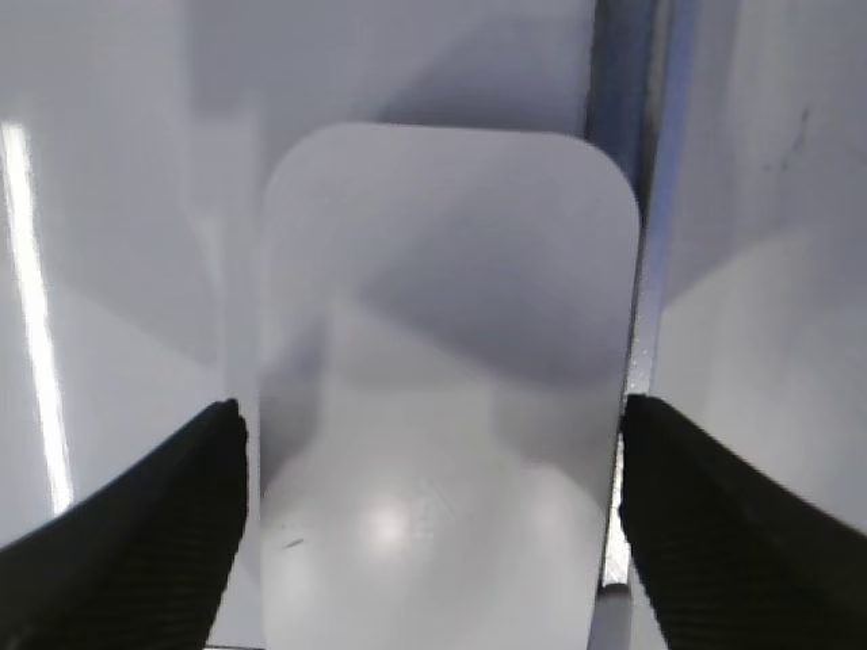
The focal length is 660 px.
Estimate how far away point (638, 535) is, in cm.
11.1
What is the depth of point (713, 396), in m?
0.150
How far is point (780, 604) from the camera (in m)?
0.070
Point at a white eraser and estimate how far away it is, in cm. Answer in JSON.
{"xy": [447, 405], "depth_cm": 11.2}
